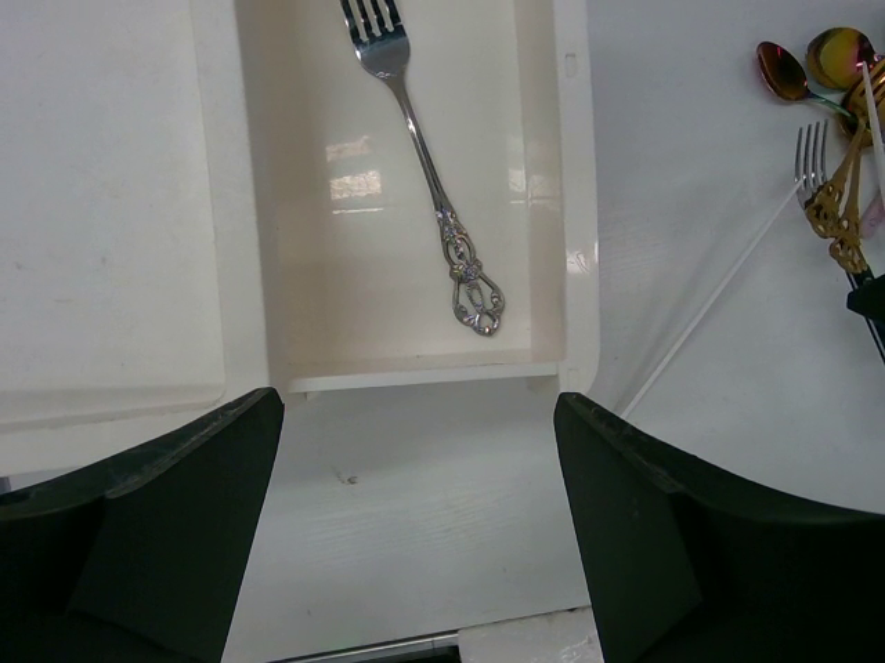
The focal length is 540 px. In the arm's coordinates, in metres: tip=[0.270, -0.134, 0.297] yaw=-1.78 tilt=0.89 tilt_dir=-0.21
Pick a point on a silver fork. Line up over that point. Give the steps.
Silver fork: pixel (379, 37)
Going straight down, the gripper lands at: (423, 384)
Offset right in the image ≈ -0.025 m
Offset up in the image ≈ 0.164 m
Image right, in the arm's axes = (cos(yaw), sin(yaw)) = (cos(-1.78), sin(-1.78)) = (-0.208, -0.978)
Image up, in the arm's axes = (-sin(yaw), cos(yaw)) = (0.978, -0.208)
Move = offset right * image right + offset up * image up = -0.025 * (-0.208, -0.978) + 0.164 * (0.978, -0.208) = (0.166, -0.010) m
Goal = tip + move = (0.270, -0.134) + (0.166, -0.010) = (0.436, -0.144) m
Distance to move = sqrt(0.166^2 + (-0.010)^2) = 0.166 m
Lined up to begin with (within 0.02 m)? 0.166 >= 0.02, so no
